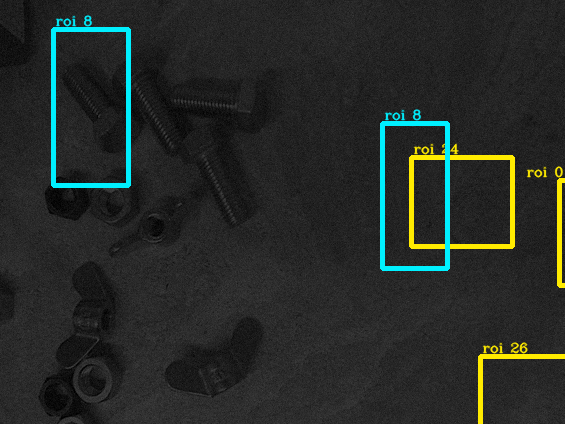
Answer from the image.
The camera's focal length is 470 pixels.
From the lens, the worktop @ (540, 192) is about 25.2 cm away.
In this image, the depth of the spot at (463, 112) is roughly 26.1 cm.
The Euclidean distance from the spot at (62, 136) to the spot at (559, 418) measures 30.5 cm.
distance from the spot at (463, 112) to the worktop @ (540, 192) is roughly 5.3 cm
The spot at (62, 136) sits 27.9 cm from the camera.
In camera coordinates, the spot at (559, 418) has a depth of 23.6 cm.
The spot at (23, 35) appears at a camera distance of 27.4 cm.
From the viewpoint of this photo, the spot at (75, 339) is 24.7 cm away.
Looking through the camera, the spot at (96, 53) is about 28.4 cm away.
